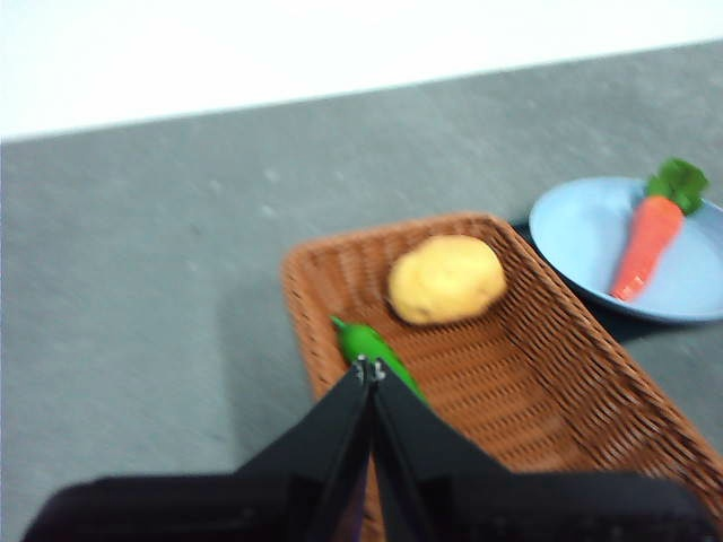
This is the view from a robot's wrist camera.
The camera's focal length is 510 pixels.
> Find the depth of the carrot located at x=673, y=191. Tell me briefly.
It's 50.4 cm away.
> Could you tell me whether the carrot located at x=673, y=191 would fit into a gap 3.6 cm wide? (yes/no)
No
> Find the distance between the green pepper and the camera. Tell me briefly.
I'd estimate 36.0 cm.
